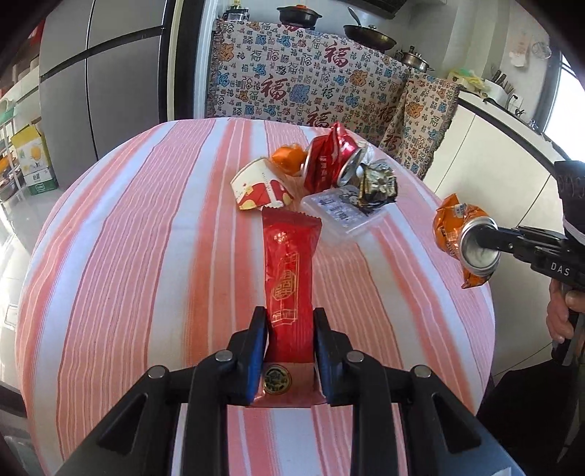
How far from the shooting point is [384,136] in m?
1.003

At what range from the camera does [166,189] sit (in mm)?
234

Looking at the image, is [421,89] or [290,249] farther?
[421,89]

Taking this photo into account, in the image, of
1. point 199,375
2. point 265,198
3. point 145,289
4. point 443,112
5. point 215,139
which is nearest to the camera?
point 199,375

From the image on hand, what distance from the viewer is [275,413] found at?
0.391ft

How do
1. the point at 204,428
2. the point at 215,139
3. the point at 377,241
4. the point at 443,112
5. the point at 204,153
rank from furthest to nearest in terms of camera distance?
the point at 443,112 → the point at 215,139 → the point at 204,153 → the point at 377,241 → the point at 204,428

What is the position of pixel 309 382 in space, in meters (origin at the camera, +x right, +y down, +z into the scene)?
(0.009, 0.059, 0.089)

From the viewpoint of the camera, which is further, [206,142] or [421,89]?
[421,89]

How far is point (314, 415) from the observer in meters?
0.121

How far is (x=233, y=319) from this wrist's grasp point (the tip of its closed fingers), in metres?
0.051

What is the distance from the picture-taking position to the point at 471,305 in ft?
0.696

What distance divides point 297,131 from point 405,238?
320 mm

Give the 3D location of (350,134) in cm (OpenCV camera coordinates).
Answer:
(15.4, -29.2, 48.7)

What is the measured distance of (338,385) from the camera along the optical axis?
0.068 metres

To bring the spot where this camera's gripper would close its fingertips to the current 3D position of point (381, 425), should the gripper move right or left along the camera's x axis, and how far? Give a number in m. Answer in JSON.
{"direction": "right", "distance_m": 0.026}

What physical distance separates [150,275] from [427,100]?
1.225 m

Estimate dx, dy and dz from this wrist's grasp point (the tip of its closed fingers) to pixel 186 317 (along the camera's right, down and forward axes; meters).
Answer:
(-0.076, 0.014, 0.019)

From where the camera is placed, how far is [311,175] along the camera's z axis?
237 millimetres

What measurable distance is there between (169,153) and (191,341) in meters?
0.287

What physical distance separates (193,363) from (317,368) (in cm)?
8.9

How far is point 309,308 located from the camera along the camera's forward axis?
10.9cm

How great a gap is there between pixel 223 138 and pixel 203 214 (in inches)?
8.33

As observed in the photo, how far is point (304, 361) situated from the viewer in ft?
0.310

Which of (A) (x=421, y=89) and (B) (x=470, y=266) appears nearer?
(B) (x=470, y=266)

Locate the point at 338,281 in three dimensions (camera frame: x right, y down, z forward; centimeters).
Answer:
(4.5, 2.7, 19.8)

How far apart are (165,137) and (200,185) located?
19.1cm

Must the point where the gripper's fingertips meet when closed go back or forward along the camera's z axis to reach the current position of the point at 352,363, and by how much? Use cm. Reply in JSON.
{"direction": "back", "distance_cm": 5.8}
